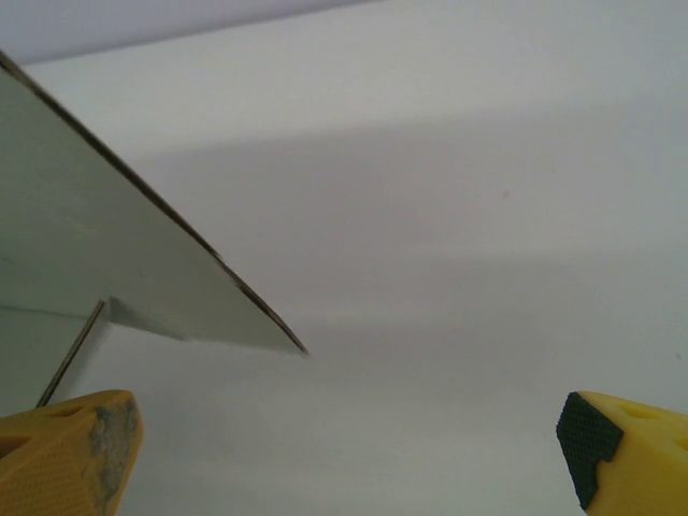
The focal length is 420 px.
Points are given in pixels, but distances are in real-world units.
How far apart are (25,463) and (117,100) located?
486 mm

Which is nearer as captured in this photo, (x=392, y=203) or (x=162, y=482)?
(x=162, y=482)

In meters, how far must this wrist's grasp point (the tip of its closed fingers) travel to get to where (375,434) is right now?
0.144

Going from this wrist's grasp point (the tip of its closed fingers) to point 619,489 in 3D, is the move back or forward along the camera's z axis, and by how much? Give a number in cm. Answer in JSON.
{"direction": "back", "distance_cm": 1.9}

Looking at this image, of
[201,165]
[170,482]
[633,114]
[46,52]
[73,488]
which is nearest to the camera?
[73,488]

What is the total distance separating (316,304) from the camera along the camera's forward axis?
27.2cm

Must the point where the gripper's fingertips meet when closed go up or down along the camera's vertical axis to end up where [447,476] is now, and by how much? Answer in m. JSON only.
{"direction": "down", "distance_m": 0.073}

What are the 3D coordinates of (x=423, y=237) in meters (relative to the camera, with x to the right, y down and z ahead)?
(0.051, -0.014, 0.279)

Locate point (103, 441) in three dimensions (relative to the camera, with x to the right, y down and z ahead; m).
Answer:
(-0.048, 0.036, 0.082)

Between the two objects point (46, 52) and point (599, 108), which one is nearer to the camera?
point (599, 108)

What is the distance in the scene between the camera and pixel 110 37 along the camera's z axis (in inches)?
20.46

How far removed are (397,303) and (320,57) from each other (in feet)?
0.904

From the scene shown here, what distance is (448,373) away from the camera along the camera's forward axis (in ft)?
0.757

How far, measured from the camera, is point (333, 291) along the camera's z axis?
27.4 cm

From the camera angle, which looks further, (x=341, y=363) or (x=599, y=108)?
(x=599, y=108)

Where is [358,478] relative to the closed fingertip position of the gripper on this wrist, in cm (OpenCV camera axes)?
(0.5, 7.8, 12.1)

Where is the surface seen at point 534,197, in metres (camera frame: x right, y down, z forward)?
(0.124, -0.040, 0.275)

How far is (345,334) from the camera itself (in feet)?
0.842

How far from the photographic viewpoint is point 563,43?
341mm

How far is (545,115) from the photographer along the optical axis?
0.307 m

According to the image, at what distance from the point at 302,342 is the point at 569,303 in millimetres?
157

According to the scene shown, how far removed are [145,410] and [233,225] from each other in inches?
5.56

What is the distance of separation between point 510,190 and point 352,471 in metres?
0.200

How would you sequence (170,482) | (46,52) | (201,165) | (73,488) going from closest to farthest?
(73,488)
(170,482)
(201,165)
(46,52)

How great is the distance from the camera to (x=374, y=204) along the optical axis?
302mm

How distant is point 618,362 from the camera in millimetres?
214

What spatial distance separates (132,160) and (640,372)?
42.4 centimetres
